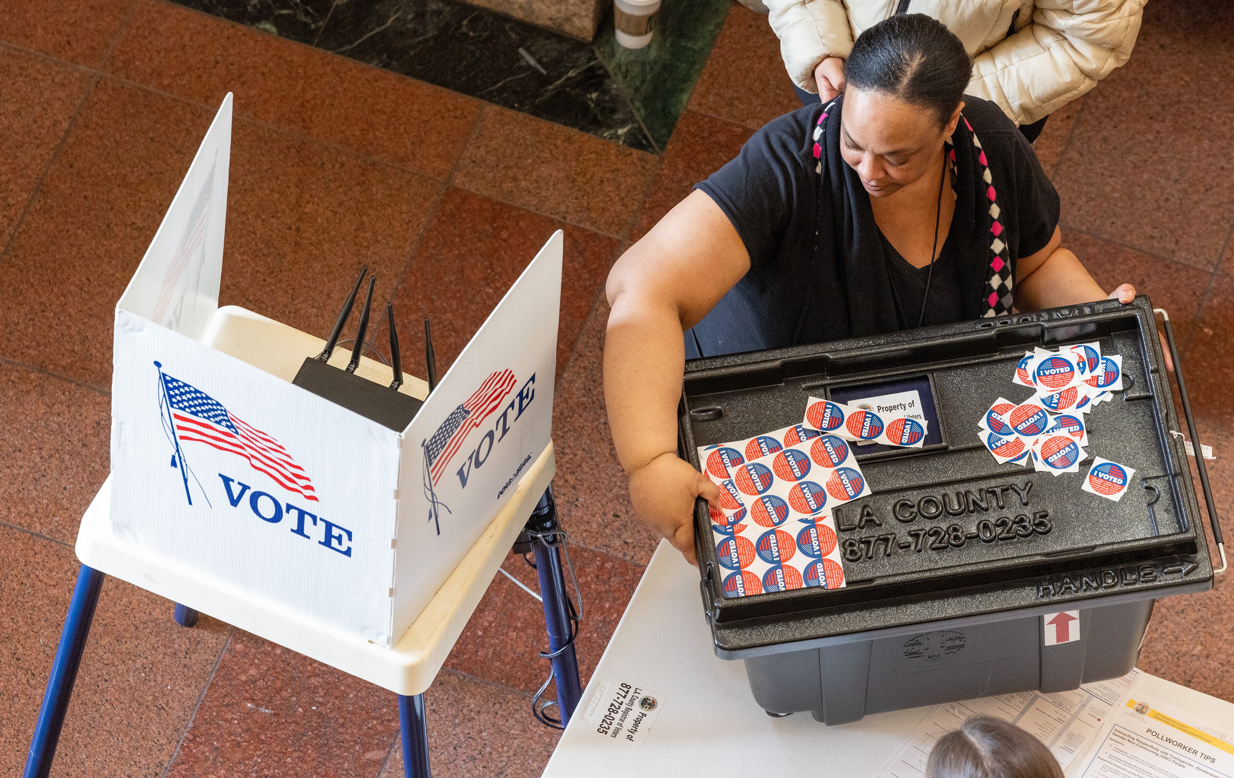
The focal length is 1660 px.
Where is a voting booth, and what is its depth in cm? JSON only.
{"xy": [304, 447], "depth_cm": 185.5}
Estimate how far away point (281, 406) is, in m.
1.82
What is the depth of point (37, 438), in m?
3.35
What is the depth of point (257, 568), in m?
2.00
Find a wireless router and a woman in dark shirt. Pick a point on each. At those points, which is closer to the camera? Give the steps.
Wireless router: at (360, 387), depth ≈ 215.3 cm
Woman in dark shirt: at (831, 245), depth ≈ 237.5 cm
Comparison: 215.3 < 237.5
Answer: wireless router
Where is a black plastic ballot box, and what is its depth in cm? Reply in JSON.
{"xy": [968, 574], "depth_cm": 200.2}
